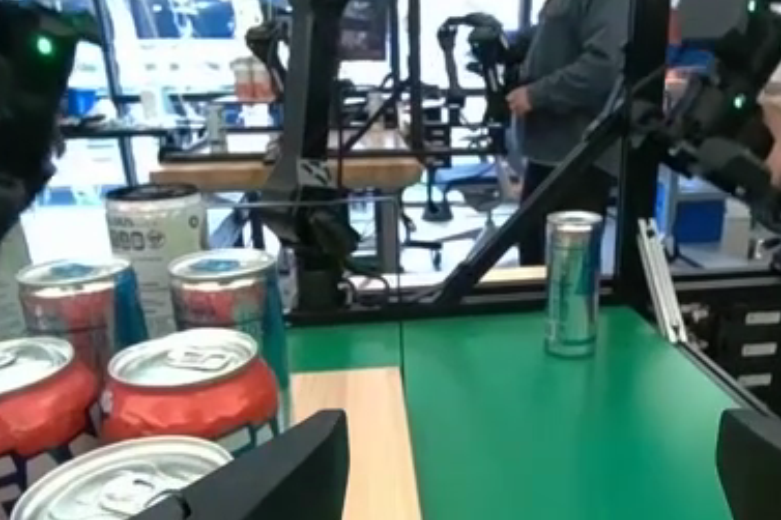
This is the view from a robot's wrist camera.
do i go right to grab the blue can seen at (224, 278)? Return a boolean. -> False
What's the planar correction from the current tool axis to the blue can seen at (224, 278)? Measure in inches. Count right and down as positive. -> [-5.2, 1.4]
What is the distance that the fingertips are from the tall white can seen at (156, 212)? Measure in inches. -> 14.2
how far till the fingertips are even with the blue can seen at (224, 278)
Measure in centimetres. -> 22.0
